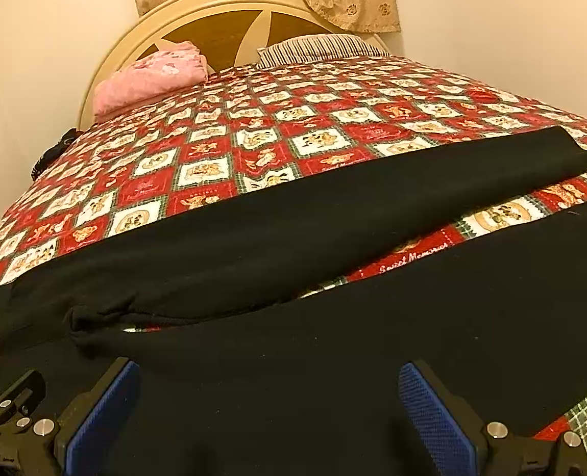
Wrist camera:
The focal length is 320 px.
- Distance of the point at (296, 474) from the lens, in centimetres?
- 12.1 cm
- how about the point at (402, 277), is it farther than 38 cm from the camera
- No
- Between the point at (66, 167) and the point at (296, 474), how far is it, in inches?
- 39.1 in
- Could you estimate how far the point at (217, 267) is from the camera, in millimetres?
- 254 mm
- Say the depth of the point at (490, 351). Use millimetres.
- 139 mm
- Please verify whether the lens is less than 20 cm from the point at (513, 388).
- Yes
